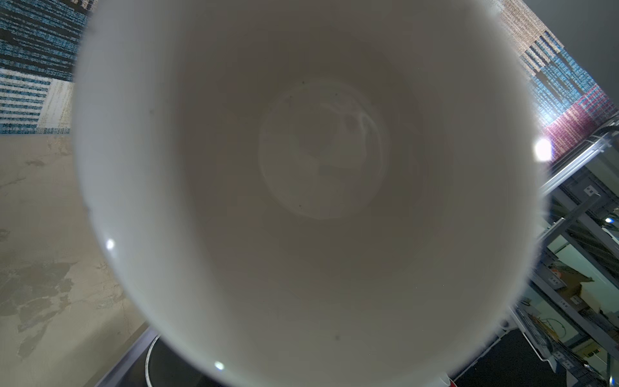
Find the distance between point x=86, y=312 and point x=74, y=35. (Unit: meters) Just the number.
0.464
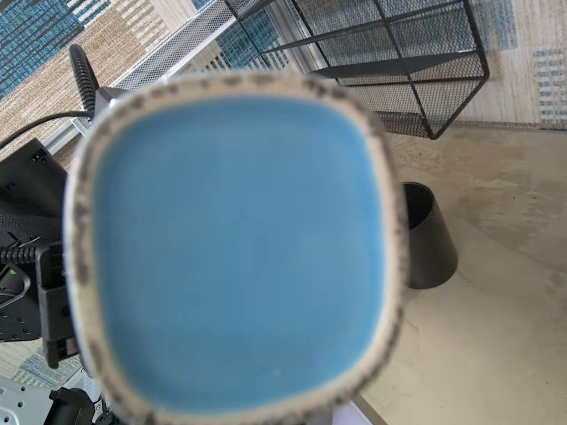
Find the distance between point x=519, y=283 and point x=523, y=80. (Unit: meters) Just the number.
0.281
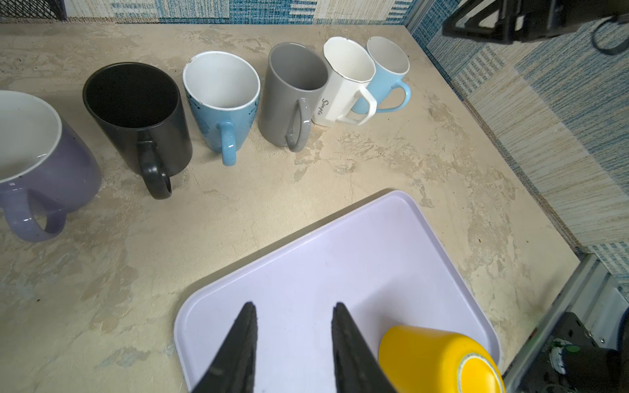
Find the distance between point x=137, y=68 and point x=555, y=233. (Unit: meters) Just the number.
0.802
